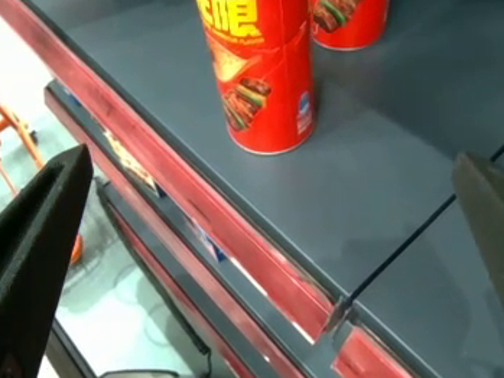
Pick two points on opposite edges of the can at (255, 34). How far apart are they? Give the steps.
Real span: about 5.8 cm
Endpoints: (206, 36), (310, 32)
Span in the image = sqrt((310 - 206)^2 + (36 - 32)^2) = 104 px
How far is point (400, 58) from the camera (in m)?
0.383
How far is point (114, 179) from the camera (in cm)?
93.4
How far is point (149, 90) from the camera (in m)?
0.408
